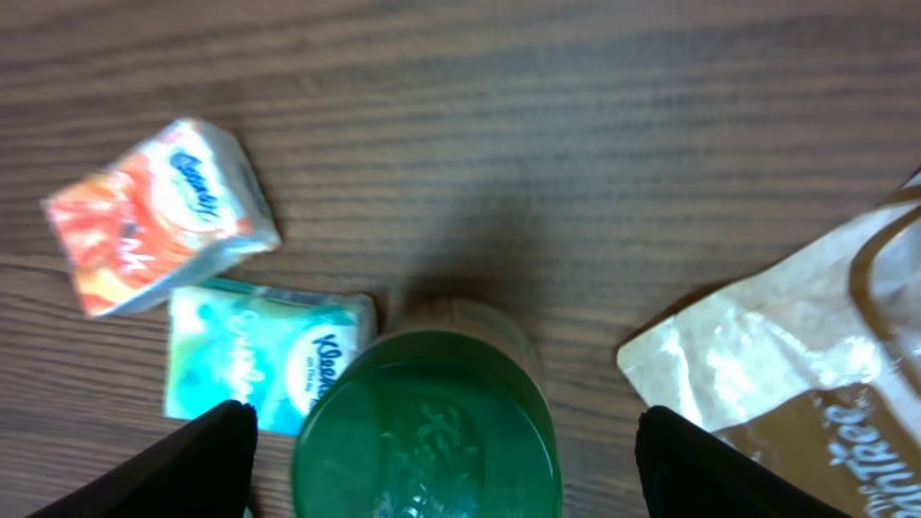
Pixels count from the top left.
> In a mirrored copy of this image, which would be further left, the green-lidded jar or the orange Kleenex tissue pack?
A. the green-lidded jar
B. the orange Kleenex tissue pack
A
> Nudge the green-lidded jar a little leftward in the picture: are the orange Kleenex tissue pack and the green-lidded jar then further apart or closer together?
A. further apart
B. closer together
B
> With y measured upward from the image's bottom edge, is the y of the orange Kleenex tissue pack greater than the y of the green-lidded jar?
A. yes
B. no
A
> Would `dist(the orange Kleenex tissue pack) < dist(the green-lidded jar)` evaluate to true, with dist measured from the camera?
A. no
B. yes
A
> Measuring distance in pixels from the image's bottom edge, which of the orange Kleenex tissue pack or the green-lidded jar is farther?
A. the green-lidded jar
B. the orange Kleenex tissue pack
B
